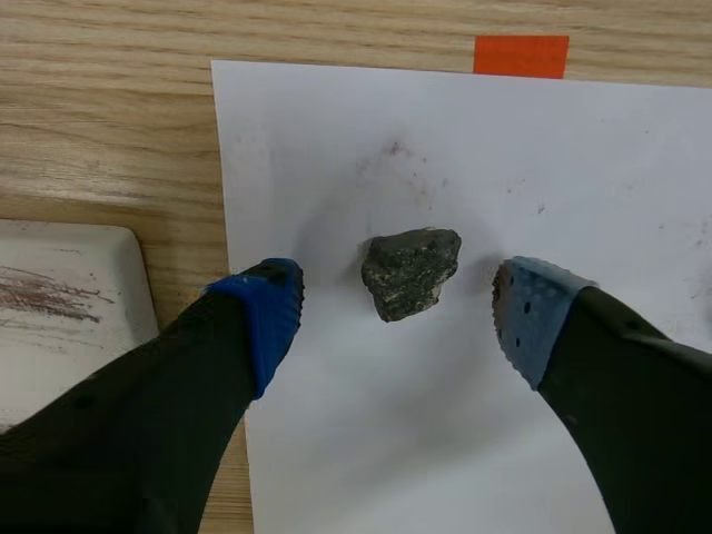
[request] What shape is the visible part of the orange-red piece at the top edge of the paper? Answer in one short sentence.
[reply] It looks roughly rectangular.
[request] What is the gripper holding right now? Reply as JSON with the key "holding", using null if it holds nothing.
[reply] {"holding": null}
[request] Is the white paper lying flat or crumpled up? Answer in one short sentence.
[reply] The white paper is lying flat.
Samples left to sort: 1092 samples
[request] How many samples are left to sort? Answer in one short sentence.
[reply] There are 1092 samples left to sort.
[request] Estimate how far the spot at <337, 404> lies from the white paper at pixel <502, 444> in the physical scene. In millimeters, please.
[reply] Roughly 61 millimetres.
